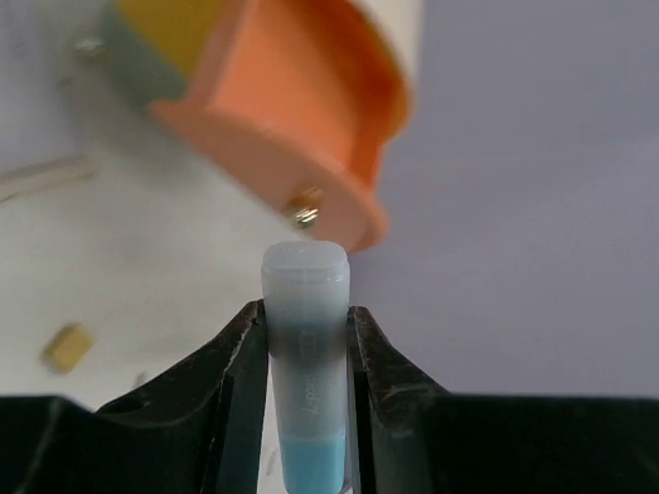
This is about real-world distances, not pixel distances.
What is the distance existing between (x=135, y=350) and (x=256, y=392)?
37.2 cm

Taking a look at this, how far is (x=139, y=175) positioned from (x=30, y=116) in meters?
0.105

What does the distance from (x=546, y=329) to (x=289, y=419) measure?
1.895 feet

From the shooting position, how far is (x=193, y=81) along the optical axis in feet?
0.891

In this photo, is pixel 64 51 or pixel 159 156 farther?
pixel 159 156

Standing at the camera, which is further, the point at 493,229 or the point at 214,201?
the point at 493,229

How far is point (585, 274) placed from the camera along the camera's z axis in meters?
0.635

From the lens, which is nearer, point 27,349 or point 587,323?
point 27,349

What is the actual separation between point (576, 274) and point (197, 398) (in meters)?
0.658

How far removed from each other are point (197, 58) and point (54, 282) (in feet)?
0.670

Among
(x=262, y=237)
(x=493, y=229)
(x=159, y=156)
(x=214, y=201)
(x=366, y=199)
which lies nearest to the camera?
(x=366, y=199)

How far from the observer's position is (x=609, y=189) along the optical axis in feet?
2.039

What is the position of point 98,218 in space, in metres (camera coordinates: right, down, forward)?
(-0.196, -0.024, 0.418)

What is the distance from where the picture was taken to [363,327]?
119mm

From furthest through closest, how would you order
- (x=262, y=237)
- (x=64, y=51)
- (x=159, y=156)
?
(x=262, y=237) > (x=159, y=156) > (x=64, y=51)

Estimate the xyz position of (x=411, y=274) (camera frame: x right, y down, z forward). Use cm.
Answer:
(12.3, 4.1, 74.4)

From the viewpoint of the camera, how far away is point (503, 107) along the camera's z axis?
2.233 feet

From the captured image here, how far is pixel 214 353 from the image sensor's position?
3.99 inches

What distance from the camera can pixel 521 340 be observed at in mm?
673

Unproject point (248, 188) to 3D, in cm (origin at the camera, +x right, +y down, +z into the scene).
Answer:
(-5.3, -3.8, 32.7)

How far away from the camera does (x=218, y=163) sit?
30.7cm

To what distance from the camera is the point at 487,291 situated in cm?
69.3

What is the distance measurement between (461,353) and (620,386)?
0.201 metres
